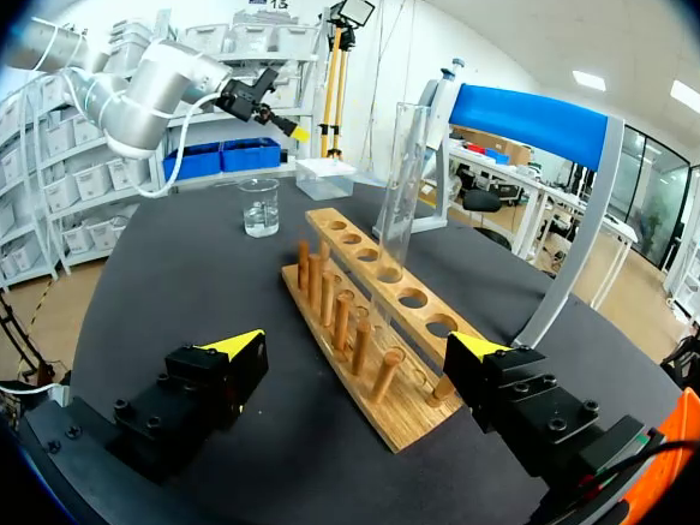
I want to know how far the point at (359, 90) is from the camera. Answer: 2.123 meters.
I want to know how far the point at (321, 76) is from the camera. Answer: 1.409 meters.
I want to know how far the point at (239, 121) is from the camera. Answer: 1.816 meters.
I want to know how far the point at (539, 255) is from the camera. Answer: 2.045 meters.
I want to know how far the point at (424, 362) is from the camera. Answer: 0.225 meters.
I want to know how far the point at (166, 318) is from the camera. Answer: 0.231 meters.
